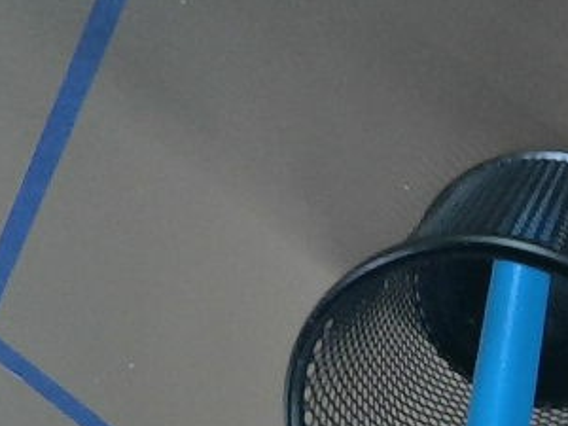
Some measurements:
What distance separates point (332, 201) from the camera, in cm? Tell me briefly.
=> The distance from the camera to point (332, 201) is 29.0 centimetres.
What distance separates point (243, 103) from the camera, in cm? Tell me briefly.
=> The distance from the camera to point (243, 103) is 29.4 centimetres.
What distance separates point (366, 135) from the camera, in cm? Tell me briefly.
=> The distance from the camera to point (366, 135) is 28.0 centimetres.
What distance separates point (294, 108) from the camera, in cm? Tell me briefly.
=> The distance from the camera to point (294, 108) is 28.7 centimetres.
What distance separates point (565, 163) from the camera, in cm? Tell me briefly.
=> The distance from the camera to point (565, 163) is 25.3 centimetres.
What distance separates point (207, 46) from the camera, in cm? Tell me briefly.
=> The distance from the camera to point (207, 46) is 29.4 centimetres.
